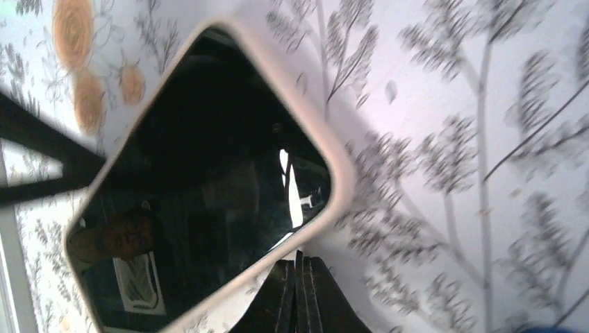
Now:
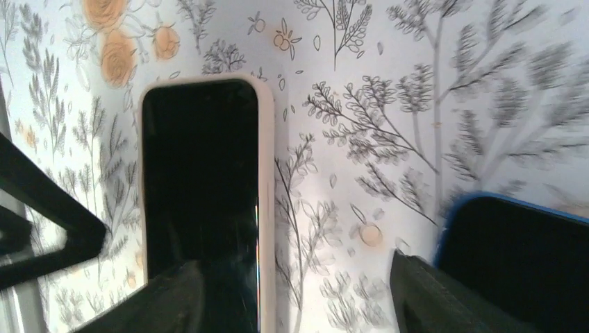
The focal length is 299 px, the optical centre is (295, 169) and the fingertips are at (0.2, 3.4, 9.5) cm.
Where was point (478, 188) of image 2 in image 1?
[555, 319]
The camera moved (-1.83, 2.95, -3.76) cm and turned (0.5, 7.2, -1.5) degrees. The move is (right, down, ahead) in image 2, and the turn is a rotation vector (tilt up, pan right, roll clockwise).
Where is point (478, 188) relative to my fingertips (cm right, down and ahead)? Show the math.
In image 1: (555, 319)
Lens distortion: small
Corrected for the turn = (555, 319) rotated by (-0.5, -7.2, 1.5) degrees = (493, 314)
Disparity in y = 314 − 188 = 126 px
Pixels from centre = 314 − 169 = 145 px
Depth = (focal length × move down − pixels from centre × move ahead) ÷ disparity = (299 × 2.95 − 145 × (-3.76)) ÷ 126 = (882.05 − (-545.2)) ÷ 126 = 1427.25 ÷ 126 = 11.3 cm
Right of the camera = (x − centre x) × depth ÷ focal length = (478 − 295) × 11.3 ÷ 299 = 6.9 cm
Down from the camera = (y − centre y) × depth ÷ focal length = (188 − 169) × 11.3 ÷ 299 = 0.7 cm
Offset = (right, down, depth) − fingertips = (6.9, 0.7, 11.3) − (0.2, 3.4, 9.5) = (6.7, -2.7, 1.8) cm
Between the fingers? no
